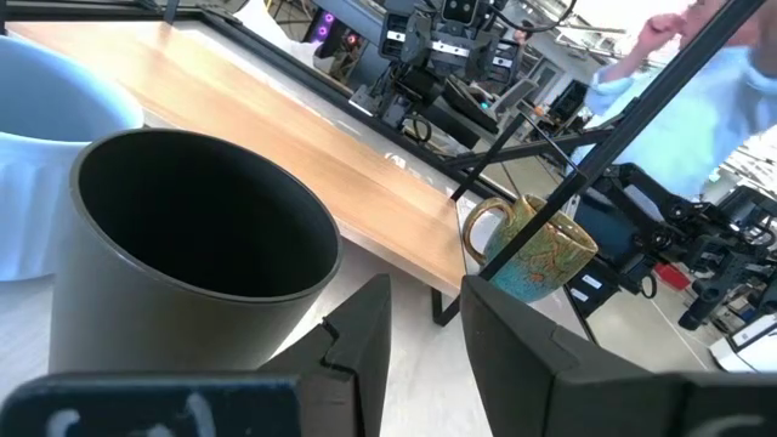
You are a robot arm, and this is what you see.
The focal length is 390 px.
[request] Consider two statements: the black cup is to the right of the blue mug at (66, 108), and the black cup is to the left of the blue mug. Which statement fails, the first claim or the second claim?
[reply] the second claim
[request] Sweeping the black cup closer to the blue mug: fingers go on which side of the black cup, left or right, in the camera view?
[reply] right
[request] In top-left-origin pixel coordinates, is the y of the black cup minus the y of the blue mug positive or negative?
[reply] positive
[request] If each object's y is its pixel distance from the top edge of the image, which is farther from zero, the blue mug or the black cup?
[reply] the black cup
